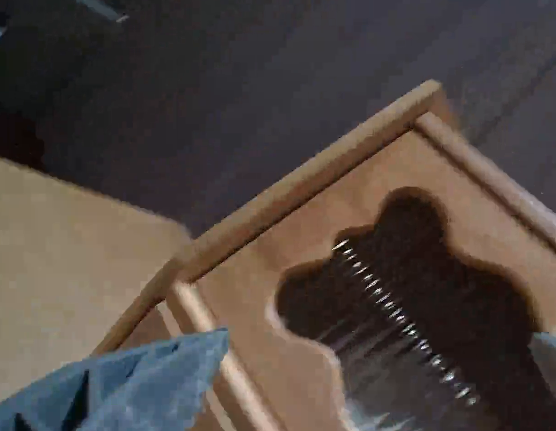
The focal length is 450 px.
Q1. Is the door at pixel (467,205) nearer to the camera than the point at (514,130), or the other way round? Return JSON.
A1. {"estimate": "door at pixel (467,205)"}

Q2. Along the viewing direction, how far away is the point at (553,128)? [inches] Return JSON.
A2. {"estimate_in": 40}

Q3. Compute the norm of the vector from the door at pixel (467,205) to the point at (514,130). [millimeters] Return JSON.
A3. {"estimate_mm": 961}

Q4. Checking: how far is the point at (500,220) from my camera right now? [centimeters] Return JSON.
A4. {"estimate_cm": 26}

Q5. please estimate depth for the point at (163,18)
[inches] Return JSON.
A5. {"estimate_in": 75}

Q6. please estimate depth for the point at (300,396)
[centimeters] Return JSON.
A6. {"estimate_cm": 27}

